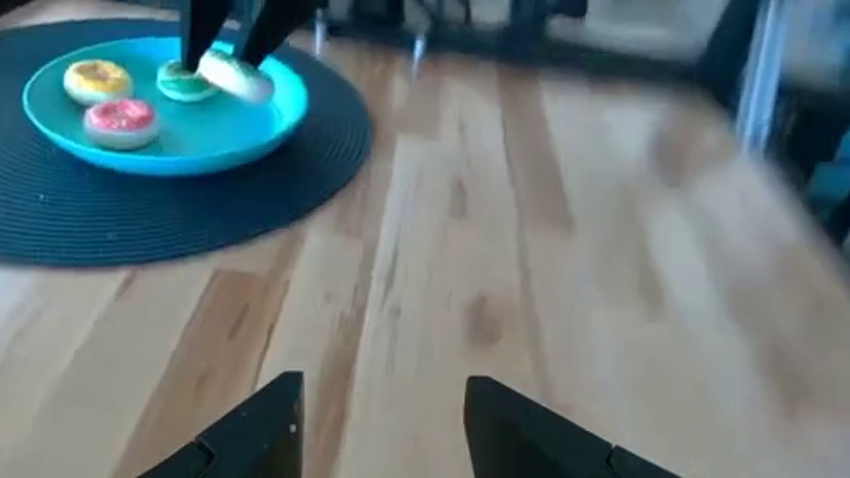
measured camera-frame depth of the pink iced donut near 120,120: 15.2 inches
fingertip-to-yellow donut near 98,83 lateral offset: left 8.2 inches
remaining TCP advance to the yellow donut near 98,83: 14.3 inches
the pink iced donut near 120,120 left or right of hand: left
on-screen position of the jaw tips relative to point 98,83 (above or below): below
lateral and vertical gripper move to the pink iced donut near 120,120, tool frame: left 6.8 inches; up 1.9 inches
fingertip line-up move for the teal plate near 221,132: left 4.3 inches; up 1.5 inches
